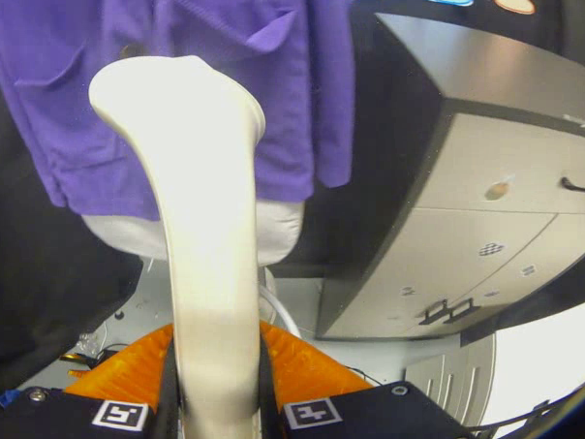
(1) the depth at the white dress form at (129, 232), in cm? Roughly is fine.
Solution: 39
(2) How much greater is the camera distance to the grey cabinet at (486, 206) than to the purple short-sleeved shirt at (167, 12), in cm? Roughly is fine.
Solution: 19
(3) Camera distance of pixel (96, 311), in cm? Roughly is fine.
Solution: 105
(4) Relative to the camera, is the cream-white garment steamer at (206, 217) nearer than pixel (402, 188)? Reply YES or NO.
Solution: YES.
